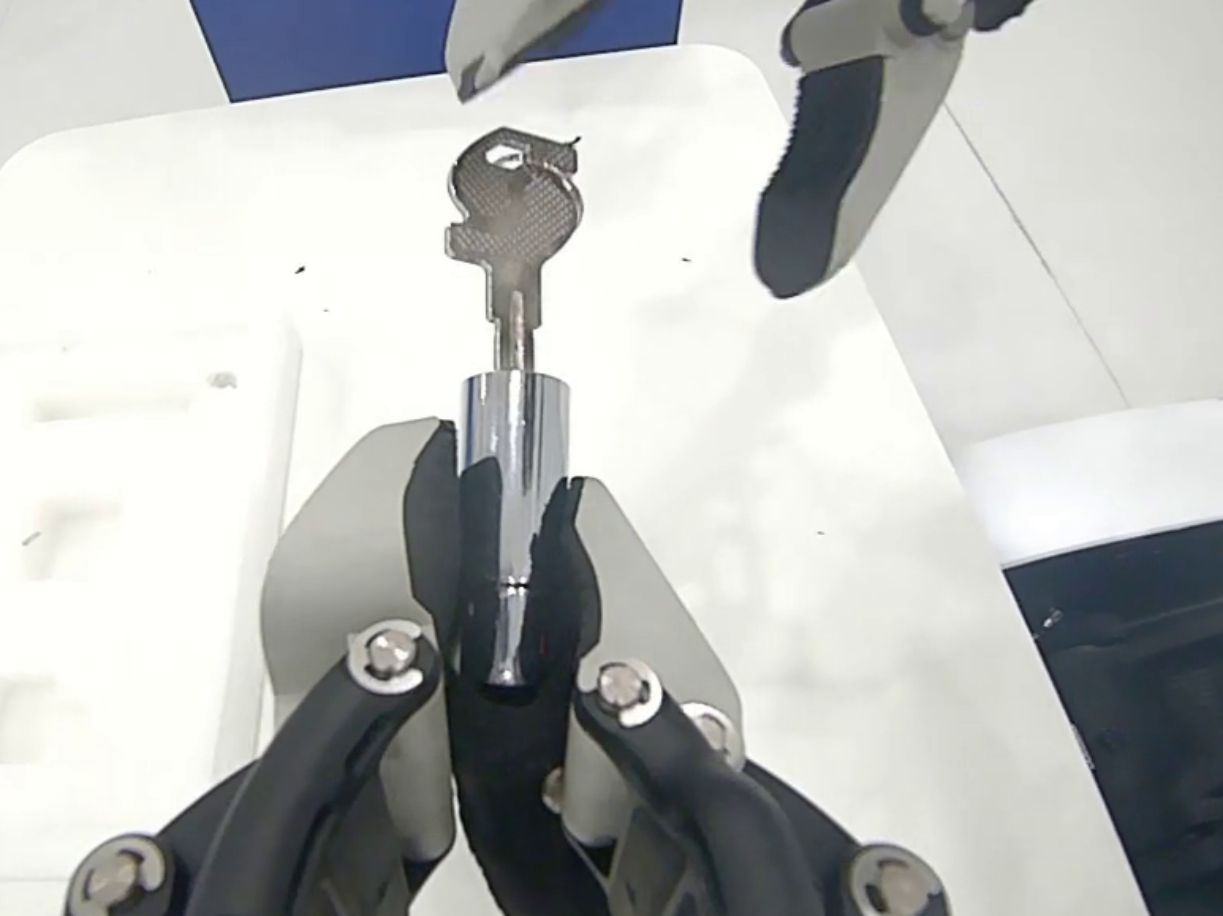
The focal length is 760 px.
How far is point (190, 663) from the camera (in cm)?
34.3
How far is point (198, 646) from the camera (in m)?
0.346
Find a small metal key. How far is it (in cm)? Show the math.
Pixel: (513, 187)
Opposite edges: (506, 370), (519, 131)
Size in pixels = sqrt((519 - 506)**2 + (370 - 131)**2) = 239 px
Real size ~ 4.1 cm
Depth = focal length * real size / size in pixels = 760 * 4.1 / 239 = 13.0 cm
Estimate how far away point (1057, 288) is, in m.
1.267
